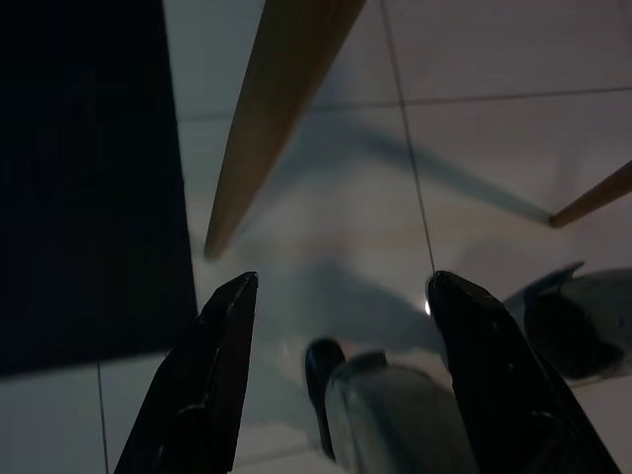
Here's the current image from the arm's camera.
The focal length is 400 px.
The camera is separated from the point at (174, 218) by 61.4 cm.
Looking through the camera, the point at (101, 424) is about 55.5 cm away.
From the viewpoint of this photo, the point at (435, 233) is 70.7 cm away.
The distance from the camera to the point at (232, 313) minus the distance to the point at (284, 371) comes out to -53.4 cm.
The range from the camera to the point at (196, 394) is 6.8 cm.
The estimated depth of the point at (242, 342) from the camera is 9.0 cm.
